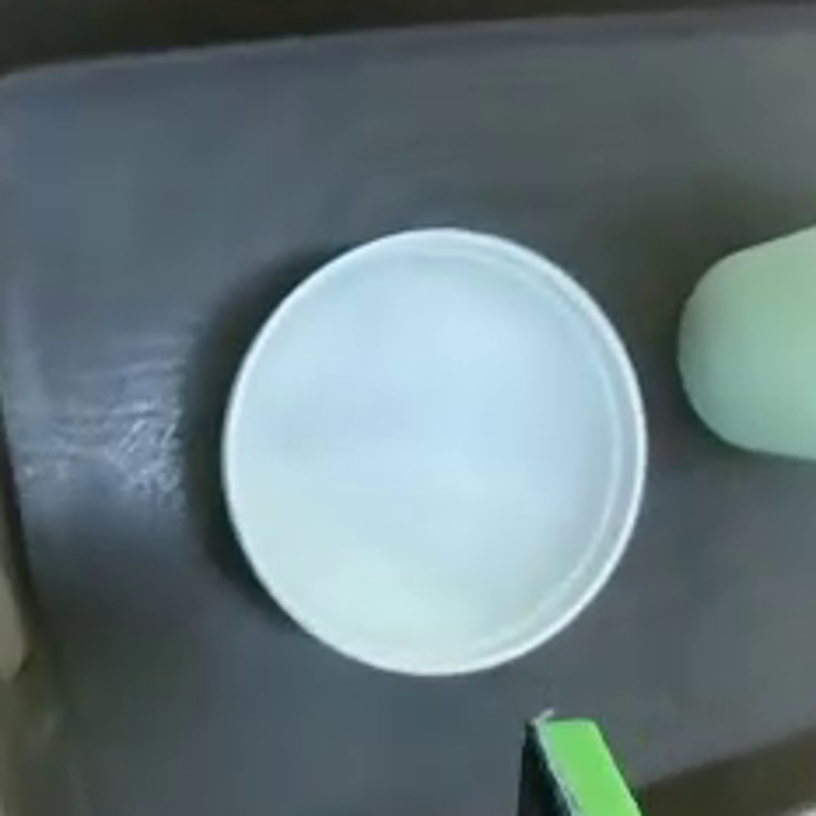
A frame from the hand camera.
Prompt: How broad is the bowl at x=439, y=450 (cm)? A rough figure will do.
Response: 11

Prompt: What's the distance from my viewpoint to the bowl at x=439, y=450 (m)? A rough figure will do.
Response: 0.34

